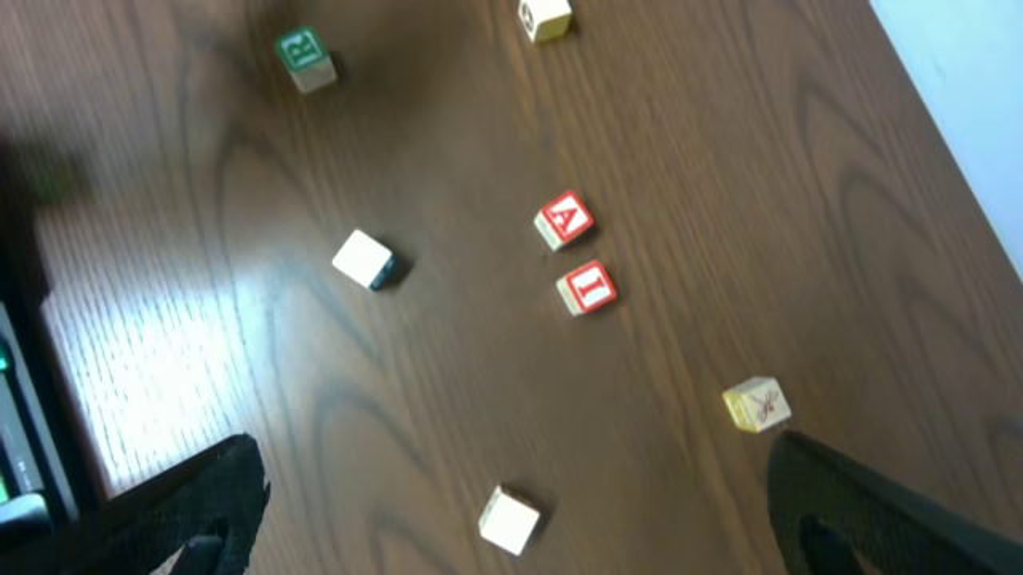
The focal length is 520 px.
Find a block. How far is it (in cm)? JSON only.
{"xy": [755, 400], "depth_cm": 37.9}
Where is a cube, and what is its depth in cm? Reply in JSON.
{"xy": [304, 55], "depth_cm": 37.4}
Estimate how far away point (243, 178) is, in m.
0.387
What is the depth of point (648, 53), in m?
0.443
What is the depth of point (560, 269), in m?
0.406
